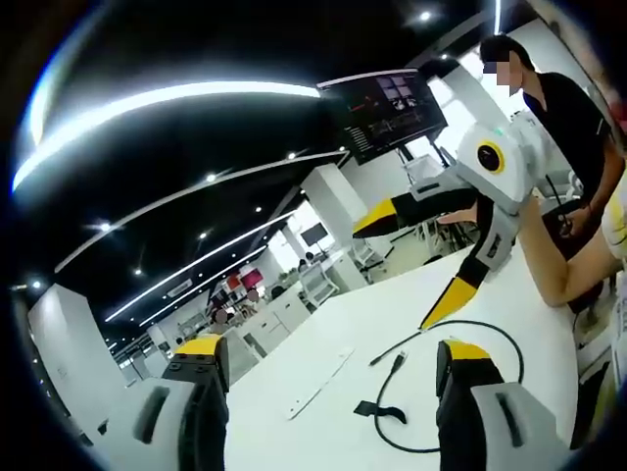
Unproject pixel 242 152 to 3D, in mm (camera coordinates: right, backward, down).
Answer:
(-1379, -2869, -1427)

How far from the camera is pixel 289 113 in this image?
2758 millimetres

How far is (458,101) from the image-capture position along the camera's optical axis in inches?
123.23

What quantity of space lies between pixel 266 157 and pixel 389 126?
9.473ft

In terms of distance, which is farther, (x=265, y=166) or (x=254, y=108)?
(x=265, y=166)

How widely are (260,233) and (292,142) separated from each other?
285.2 centimetres

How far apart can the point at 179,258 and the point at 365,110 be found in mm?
4777

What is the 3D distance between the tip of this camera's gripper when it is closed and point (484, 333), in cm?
40.9

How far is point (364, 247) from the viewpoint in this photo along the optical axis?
3884 millimetres

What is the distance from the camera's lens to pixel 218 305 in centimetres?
430.3

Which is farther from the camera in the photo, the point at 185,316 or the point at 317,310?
the point at 185,316

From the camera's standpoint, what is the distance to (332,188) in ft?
14.257

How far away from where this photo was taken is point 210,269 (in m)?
5.332

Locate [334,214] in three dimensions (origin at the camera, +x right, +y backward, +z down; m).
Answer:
(0.115, -4.487, -0.612)

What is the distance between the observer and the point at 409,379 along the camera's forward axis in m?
0.357

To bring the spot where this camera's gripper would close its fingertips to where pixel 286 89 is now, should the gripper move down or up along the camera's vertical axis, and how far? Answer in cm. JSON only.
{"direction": "up", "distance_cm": 158.1}

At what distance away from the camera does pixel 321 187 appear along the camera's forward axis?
176.33 inches

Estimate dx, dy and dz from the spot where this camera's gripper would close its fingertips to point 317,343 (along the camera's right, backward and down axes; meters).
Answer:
(-0.047, -0.697, 0.387)

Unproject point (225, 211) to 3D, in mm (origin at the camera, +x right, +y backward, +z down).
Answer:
(-2155, -3907, -647)

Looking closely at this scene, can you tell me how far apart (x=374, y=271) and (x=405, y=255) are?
703 mm

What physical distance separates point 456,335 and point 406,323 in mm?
206

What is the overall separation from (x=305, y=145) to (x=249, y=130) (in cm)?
142.7

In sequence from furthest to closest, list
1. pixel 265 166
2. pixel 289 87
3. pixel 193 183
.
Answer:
pixel 265 166 > pixel 193 183 > pixel 289 87

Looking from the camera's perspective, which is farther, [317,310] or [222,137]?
[222,137]

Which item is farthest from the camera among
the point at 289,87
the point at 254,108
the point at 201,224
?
the point at 201,224

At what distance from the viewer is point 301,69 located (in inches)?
75.81

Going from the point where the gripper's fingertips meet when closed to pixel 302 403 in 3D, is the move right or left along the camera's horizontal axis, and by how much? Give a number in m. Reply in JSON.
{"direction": "left", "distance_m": 0.076}
